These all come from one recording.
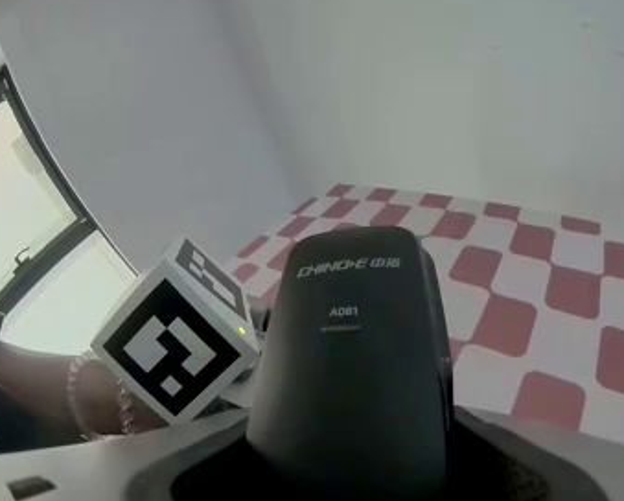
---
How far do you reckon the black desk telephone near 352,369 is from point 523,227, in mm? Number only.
462
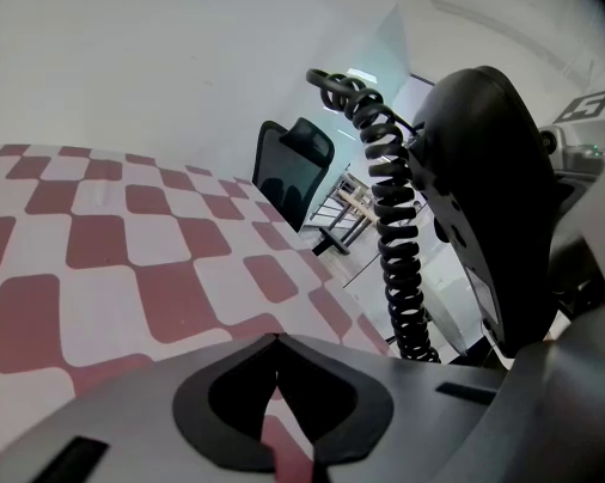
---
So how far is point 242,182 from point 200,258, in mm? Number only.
358
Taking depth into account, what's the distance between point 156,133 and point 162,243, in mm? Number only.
834
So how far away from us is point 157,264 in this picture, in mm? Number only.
154
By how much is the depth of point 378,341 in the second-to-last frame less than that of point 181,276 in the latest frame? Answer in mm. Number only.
86
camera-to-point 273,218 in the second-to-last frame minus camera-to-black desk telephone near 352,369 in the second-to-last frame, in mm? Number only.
1708
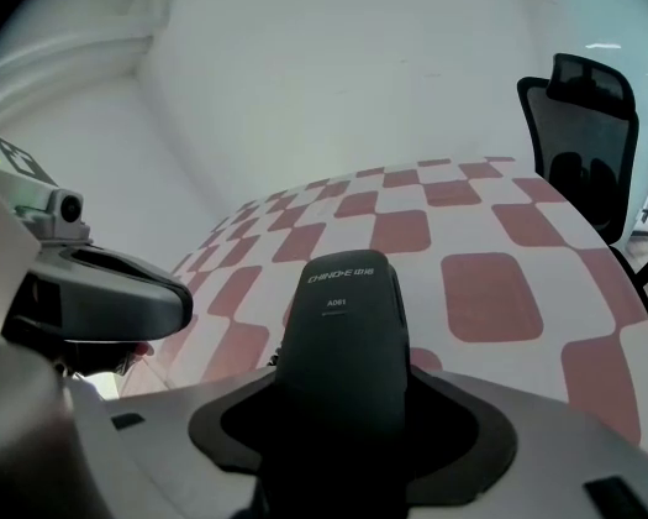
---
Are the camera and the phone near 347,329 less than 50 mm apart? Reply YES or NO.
NO
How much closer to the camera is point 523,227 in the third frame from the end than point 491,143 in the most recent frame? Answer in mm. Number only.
212
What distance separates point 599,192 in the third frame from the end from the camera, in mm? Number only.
632
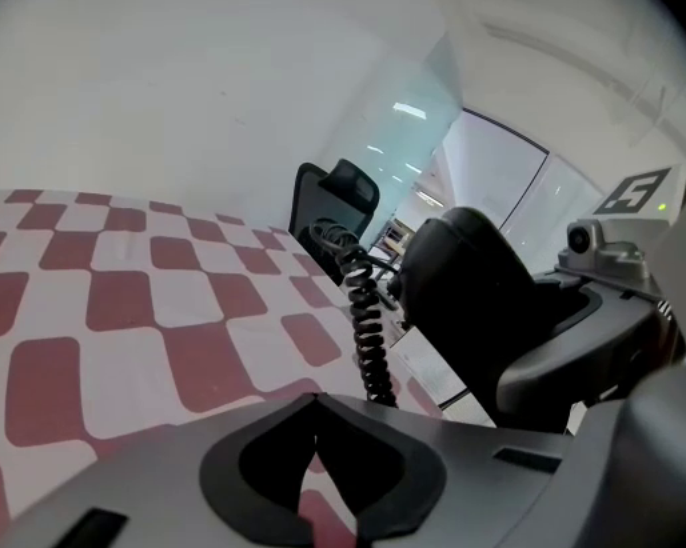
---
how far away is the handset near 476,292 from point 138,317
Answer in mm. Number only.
246
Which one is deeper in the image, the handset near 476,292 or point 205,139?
point 205,139
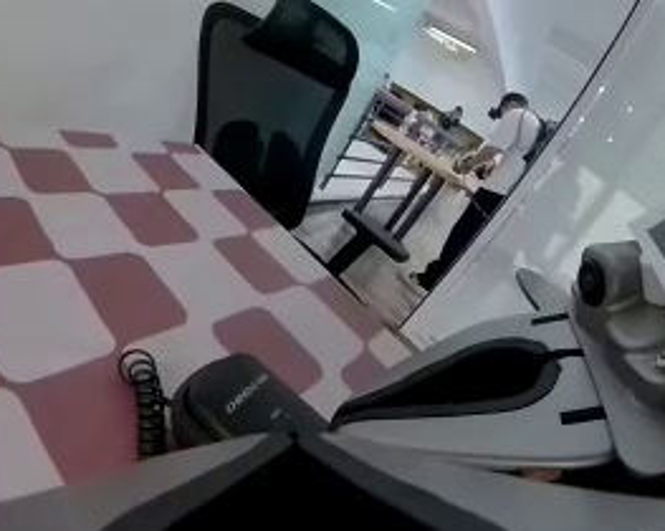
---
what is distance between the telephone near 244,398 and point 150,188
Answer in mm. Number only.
298
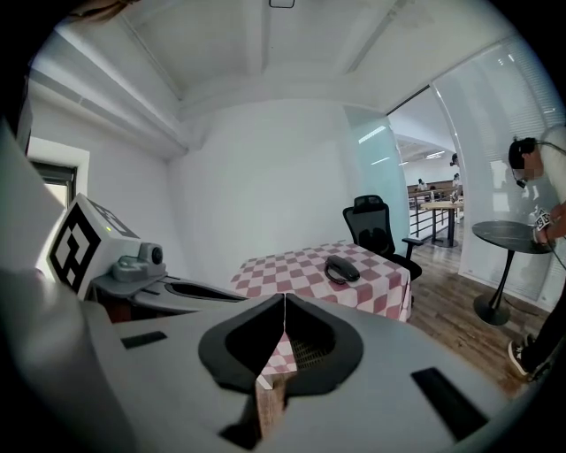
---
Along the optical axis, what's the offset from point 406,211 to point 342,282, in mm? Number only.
-1194
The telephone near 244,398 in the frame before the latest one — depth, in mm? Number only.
171
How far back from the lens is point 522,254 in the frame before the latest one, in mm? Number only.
1767
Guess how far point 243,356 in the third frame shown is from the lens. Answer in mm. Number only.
150
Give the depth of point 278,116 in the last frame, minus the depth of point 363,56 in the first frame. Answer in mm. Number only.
387
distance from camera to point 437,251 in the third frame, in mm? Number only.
155
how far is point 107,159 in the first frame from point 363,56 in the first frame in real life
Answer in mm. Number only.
1183
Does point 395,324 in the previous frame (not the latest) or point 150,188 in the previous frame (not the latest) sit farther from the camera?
point 395,324 in the previous frame (not the latest)
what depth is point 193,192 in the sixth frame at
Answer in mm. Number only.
1351
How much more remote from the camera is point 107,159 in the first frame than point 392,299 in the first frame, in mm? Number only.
1058
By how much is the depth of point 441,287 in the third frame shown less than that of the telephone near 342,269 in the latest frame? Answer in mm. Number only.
378
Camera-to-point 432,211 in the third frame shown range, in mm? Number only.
204
